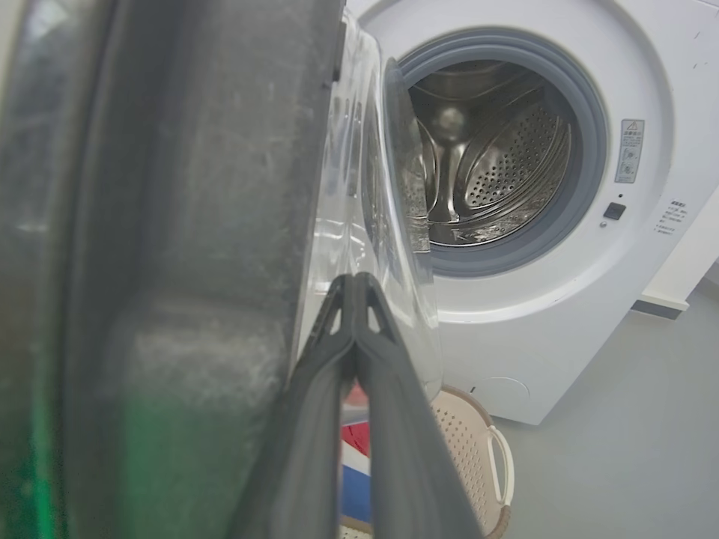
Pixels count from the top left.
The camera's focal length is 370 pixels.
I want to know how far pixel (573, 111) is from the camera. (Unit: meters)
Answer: 0.433 meters
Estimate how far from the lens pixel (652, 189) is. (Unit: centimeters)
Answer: 45.5 centimeters
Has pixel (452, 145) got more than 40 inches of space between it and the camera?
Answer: No
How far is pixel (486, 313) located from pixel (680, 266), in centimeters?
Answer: 96.7 centimeters
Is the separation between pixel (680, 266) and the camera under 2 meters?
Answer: Yes
